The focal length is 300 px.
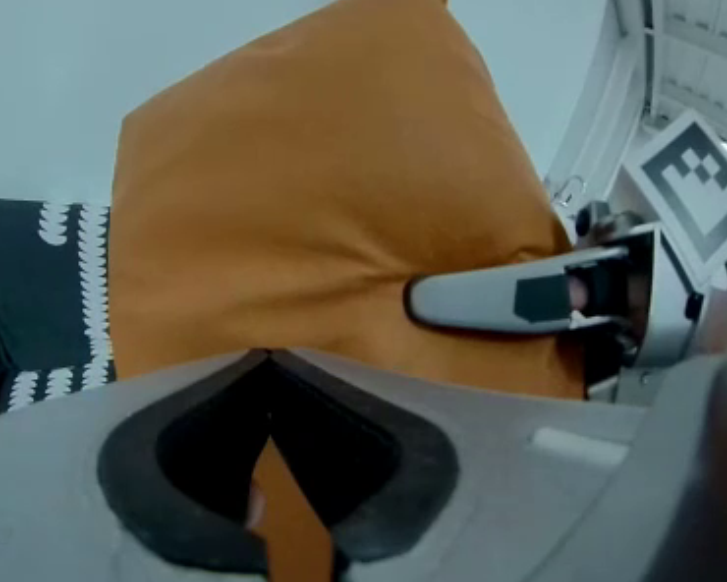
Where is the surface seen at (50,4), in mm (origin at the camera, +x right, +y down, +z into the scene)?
(-387, -356, 119)

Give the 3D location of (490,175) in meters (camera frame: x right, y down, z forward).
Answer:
(0.070, -0.057, 0.153)

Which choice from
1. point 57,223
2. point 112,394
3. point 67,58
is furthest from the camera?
point 57,223

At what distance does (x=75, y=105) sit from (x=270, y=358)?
487mm

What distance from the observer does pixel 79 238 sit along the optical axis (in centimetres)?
32.4

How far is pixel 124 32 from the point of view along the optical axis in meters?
0.21

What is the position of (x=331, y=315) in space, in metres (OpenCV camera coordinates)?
(-0.016, 0.013, 0.157)

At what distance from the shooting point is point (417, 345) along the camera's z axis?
16.6cm

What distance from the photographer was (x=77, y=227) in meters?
0.32

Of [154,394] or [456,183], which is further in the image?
[456,183]

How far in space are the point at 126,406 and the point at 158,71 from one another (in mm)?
480

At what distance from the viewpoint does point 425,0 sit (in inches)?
5.64

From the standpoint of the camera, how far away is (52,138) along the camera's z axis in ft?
0.80

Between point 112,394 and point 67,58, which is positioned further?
point 67,58

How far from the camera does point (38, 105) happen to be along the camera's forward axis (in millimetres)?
197

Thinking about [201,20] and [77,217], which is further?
[77,217]

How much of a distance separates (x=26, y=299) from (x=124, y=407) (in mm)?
532

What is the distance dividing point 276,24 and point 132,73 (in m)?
0.25

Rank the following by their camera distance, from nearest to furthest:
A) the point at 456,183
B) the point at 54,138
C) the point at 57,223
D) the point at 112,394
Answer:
the point at 112,394 → the point at 456,183 → the point at 54,138 → the point at 57,223

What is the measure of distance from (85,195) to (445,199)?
54.4 cm

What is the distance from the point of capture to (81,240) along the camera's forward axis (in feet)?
1.07

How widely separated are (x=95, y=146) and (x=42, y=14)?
22.3 cm

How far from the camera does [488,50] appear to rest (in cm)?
67.7
